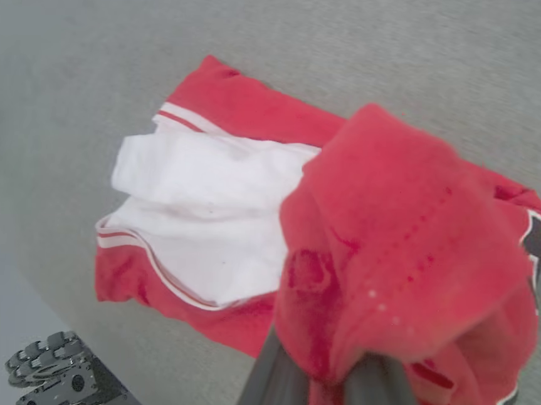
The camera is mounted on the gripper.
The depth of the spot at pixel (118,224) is 20.0 centimeters.
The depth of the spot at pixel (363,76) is 19.8 centimeters.
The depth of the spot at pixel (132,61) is 27.6 centimeters.
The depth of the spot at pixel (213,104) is 20.5 centimeters.
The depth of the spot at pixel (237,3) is 25.1 centimeters.
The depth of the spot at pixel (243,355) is 20.3 centimeters.
